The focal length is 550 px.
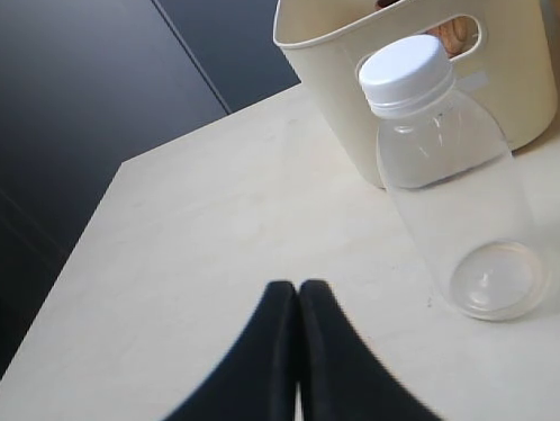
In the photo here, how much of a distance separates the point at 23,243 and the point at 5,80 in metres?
0.424

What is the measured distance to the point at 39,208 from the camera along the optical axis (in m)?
1.392

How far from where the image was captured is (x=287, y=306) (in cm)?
10.3

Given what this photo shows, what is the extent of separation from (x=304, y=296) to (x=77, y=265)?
588 mm

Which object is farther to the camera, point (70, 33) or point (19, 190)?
point (19, 190)

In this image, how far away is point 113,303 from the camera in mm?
545

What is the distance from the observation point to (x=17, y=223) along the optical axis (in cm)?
138.3

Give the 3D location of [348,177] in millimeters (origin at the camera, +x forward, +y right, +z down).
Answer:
(508, 63, -31)

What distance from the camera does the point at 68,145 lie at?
1286 mm

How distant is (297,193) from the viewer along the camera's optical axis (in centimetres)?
53.1

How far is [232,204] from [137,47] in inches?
25.49

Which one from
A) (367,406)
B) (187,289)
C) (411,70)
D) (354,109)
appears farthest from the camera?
(187,289)

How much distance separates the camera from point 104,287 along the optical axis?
0.575 metres

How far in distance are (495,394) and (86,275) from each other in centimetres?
45.5

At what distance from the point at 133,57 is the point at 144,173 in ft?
1.521

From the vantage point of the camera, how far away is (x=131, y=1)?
1017 mm

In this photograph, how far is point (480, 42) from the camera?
358mm

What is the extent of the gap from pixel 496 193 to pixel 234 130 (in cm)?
47.0

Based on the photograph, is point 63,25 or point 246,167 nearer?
point 246,167

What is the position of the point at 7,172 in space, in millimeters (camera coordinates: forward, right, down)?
(1315, -637, -90)

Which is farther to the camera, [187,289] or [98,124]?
[98,124]

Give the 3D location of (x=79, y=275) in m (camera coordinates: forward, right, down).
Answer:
(0.623, -0.221, 0.070)

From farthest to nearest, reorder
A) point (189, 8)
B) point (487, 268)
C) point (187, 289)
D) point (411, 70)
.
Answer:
1. point (189, 8)
2. point (187, 289)
3. point (487, 268)
4. point (411, 70)
